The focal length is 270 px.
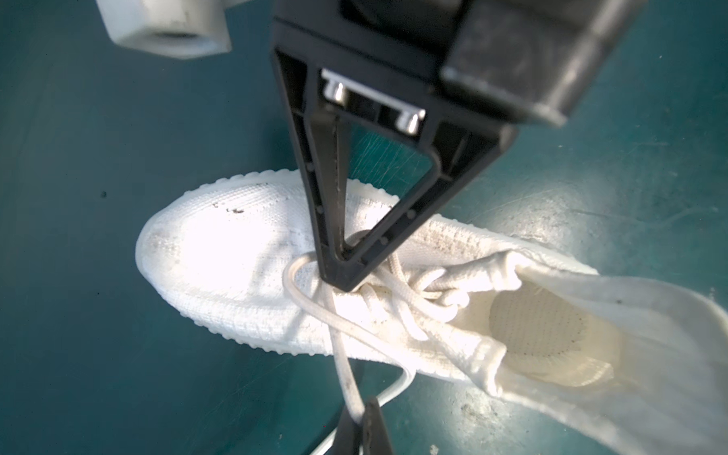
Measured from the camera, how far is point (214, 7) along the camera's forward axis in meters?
0.085

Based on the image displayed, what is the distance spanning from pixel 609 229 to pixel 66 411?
344 mm

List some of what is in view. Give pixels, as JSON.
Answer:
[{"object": "cream lace", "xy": [342, 366]}]

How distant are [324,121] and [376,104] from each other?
0.065ft

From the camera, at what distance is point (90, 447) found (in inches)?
5.74

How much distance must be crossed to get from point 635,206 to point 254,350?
0.810 feet

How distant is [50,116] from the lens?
16.9 cm

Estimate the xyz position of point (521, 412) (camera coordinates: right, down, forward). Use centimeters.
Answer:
(9.4, 10.4, 15.4)

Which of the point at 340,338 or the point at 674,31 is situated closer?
the point at 340,338

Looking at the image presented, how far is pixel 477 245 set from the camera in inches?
4.70

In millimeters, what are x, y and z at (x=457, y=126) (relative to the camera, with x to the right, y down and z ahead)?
(21, -21, 63)

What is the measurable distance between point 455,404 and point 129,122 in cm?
25.5

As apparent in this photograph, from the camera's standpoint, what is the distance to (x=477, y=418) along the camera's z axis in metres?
0.154

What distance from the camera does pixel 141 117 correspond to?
17.0 centimetres

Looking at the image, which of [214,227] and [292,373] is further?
[292,373]

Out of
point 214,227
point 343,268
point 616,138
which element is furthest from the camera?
point 616,138

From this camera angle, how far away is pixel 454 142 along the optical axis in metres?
0.067

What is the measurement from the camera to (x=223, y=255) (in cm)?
13.1
